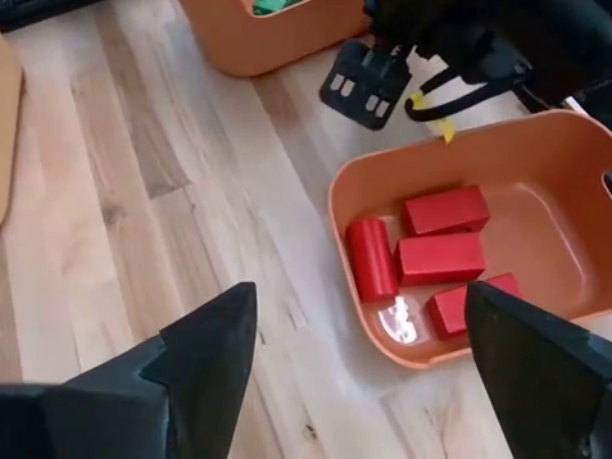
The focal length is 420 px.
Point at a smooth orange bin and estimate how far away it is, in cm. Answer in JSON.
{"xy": [252, 44], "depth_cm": 37.8}
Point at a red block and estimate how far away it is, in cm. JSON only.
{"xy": [450, 210], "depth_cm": 32.2}
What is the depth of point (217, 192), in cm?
37.5
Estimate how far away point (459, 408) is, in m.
0.293
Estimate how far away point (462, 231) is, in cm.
33.0
